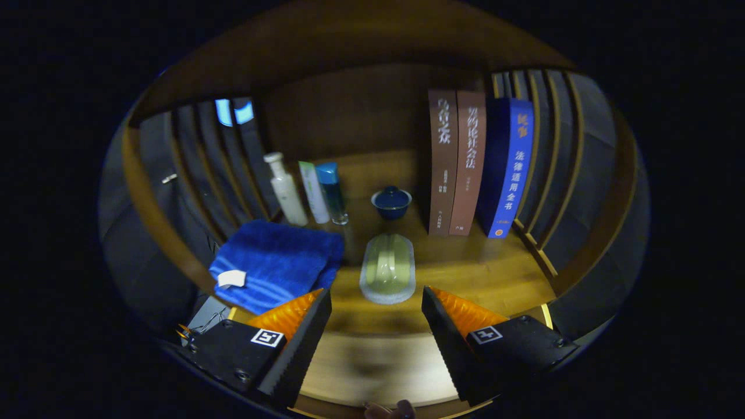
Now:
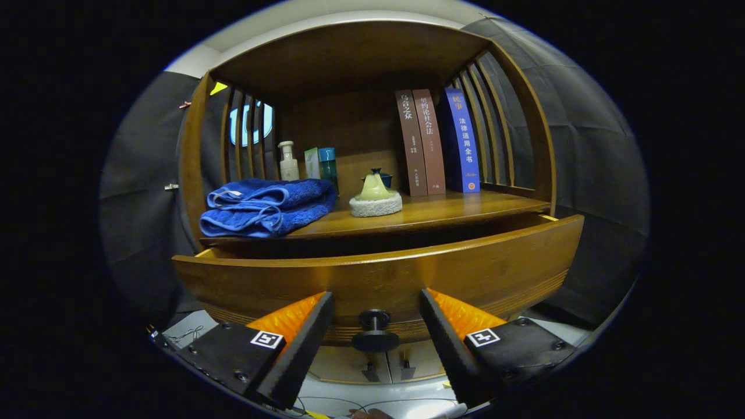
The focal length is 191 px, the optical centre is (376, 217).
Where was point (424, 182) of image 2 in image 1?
[447, 225]
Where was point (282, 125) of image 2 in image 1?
[266, 115]
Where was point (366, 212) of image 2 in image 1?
[377, 301]
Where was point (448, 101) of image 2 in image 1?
[510, 120]
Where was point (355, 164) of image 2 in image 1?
[365, 165]
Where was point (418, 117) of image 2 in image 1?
[459, 140]
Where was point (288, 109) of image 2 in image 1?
[272, 92]
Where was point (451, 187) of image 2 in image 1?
[477, 219]
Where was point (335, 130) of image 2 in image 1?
[337, 122]
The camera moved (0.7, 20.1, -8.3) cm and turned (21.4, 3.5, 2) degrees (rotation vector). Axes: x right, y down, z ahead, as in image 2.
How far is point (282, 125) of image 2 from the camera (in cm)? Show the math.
In image 1: (266, 115)
Lens distortion: too large to triangulate
Depth by eye ~ 47.3 cm
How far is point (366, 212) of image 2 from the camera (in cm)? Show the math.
In image 1: (377, 301)
Lens distortion: too large to triangulate
Depth by eye ~ 24.2 cm
